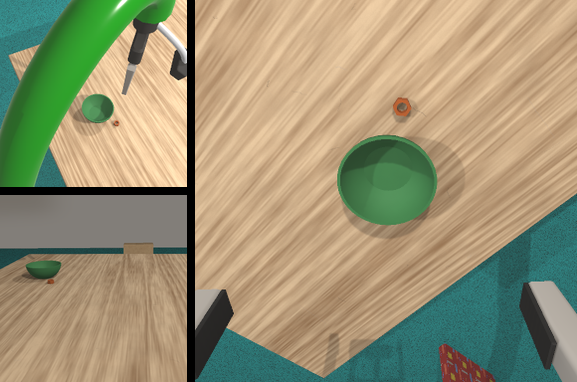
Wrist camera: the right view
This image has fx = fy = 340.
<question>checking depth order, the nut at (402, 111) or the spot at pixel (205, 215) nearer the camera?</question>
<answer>nut at (402, 111)</answer>
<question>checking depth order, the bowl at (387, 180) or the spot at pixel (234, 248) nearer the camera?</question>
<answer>bowl at (387, 180)</answer>
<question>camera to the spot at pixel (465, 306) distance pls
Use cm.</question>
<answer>142.8</answer>
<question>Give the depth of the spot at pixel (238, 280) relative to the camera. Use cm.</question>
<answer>46.5</answer>
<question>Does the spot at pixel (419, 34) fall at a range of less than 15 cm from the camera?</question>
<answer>no</answer>
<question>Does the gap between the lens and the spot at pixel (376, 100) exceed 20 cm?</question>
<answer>yes</answer>
